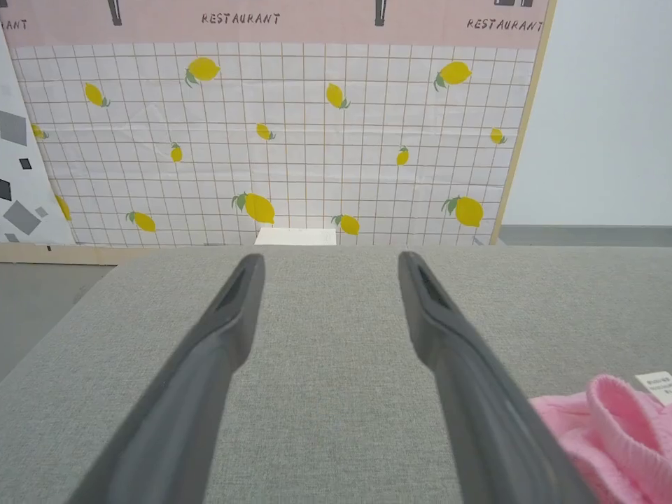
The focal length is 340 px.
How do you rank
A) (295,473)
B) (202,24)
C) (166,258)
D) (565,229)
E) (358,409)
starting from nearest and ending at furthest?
(295,473), (358,409), (166,258), (202,24), (565,229)

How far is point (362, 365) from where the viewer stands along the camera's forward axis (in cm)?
27.0

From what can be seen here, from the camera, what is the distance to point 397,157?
0.811m

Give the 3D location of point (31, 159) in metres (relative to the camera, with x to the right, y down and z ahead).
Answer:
(-0.745, -0.226, 0.776)

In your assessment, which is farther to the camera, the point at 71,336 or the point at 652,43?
the point at 652,43

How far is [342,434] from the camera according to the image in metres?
0.224

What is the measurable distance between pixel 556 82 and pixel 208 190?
0.921 m

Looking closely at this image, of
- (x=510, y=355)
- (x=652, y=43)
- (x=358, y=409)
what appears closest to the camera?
(x=358, y=409)

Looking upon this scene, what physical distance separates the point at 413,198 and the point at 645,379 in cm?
64.9

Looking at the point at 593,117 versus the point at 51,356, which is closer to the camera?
the point at 51,356

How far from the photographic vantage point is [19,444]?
0.217 m

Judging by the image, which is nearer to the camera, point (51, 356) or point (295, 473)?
point (295, 473)

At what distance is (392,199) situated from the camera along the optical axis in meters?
0.865

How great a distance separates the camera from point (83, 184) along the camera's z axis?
81.8 cm

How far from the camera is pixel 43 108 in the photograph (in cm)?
72.3

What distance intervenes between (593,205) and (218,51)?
1.111 m

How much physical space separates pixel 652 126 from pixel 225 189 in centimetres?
115.2

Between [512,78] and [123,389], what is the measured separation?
2.814 feet

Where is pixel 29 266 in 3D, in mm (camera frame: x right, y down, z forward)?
(-882, 42, 926)

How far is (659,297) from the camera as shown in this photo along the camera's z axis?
351 millimetres

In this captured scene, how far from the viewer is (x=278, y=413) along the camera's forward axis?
0.235 metres

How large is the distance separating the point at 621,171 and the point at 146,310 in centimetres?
124.2

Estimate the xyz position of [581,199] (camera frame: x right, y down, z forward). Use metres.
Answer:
(0.721, -0.157, 1.047)
